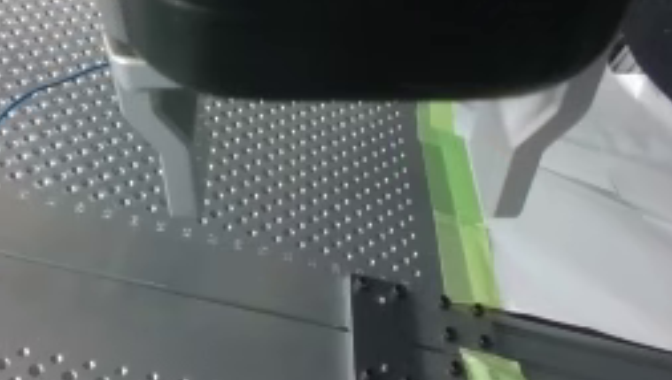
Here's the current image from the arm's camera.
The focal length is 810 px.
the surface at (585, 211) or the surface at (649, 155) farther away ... The surface at (649, 155).
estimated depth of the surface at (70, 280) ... 53 centimeters.
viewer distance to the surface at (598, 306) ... 72 centimeters.
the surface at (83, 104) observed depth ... 65 centimeters.
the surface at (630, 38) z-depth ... 110 centimeters.
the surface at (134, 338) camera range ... 52 centimeters.
